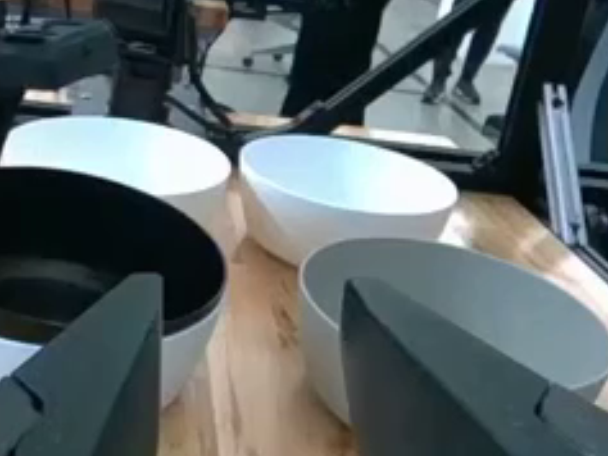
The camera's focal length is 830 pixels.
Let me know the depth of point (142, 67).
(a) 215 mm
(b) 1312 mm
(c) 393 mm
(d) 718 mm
(d)
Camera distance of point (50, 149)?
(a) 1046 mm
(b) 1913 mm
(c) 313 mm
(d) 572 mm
(d)
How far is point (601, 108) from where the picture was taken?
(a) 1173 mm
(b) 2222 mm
(b)
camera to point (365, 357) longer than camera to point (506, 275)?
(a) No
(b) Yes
(a)
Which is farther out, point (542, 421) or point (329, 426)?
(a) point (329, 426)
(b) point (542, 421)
(a)
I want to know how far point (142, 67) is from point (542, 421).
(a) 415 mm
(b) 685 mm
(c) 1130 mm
(b)
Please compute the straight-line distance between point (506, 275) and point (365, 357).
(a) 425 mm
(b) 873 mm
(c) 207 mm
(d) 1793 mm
(a)
